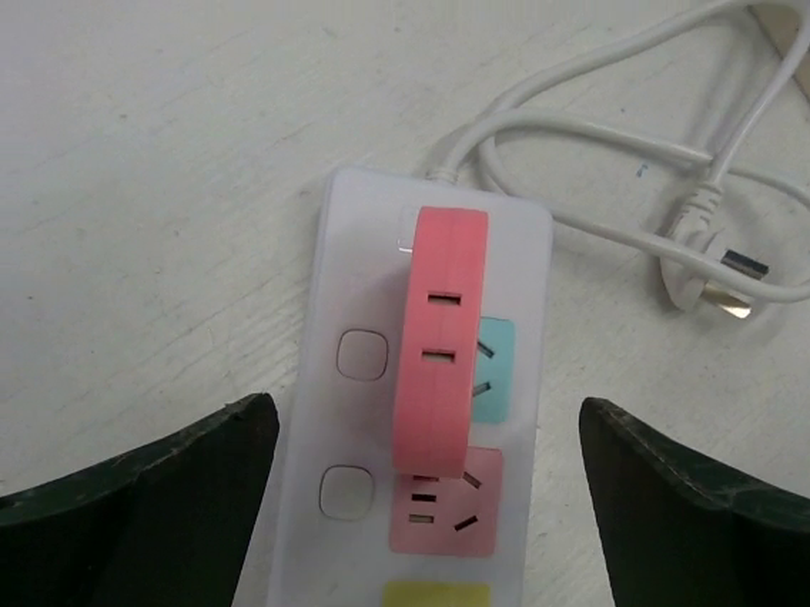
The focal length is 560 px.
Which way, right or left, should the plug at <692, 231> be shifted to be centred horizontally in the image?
Left.
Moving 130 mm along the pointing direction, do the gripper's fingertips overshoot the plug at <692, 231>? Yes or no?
Yes.
